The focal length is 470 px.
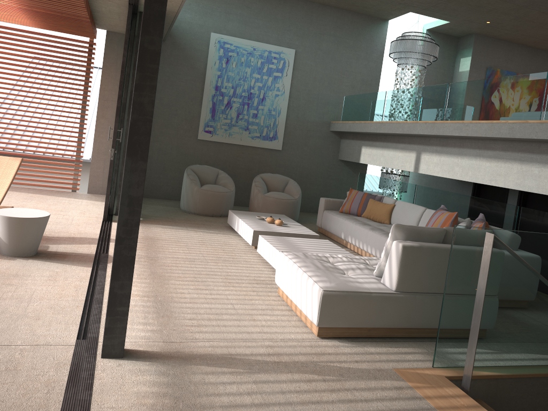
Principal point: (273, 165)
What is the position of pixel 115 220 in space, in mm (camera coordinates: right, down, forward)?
(-2196, 753, 6545)

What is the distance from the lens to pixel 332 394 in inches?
105

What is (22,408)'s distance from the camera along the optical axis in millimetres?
2188

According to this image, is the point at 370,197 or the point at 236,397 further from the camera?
the point at 370,197

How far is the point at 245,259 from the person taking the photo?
5366 mm

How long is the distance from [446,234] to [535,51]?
8920mm

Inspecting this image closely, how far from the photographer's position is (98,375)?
252 cm

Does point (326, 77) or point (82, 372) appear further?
point (326, 77)

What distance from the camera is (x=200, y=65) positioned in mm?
9046

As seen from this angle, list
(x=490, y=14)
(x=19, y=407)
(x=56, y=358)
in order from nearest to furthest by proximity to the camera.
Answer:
(x=19, y=407) < (x=56, y=358) < (x=490, y=14)

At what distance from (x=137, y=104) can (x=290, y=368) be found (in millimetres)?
1824

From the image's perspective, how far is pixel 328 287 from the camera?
135 inches

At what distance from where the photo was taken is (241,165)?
946 cm

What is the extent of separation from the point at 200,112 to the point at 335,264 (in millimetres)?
5687

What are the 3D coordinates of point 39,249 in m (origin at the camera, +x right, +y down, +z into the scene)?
(-2.35, 0.84, 4.74)

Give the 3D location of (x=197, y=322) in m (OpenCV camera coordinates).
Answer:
(-0.55, 1.13, 3.41)

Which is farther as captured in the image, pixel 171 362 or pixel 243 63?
pixel 243 63

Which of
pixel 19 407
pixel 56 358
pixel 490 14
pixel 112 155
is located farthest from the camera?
pixel 490 14

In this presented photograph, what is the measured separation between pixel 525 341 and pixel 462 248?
3.06 ft

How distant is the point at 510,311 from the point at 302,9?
7.57m

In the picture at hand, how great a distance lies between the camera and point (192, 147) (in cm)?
914

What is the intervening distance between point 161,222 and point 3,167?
226cm

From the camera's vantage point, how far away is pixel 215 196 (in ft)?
25.7
